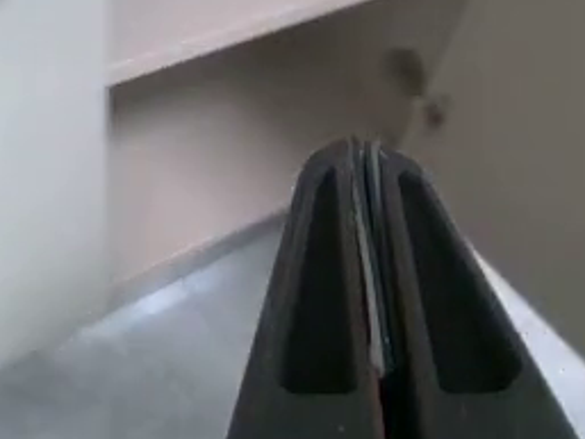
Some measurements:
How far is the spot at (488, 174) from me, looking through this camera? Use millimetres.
about 725 mm

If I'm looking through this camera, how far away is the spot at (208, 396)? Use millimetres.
about 732 mm

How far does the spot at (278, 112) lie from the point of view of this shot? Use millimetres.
about 795 mm

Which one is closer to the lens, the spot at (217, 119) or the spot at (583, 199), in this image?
the spot at (583, 199)

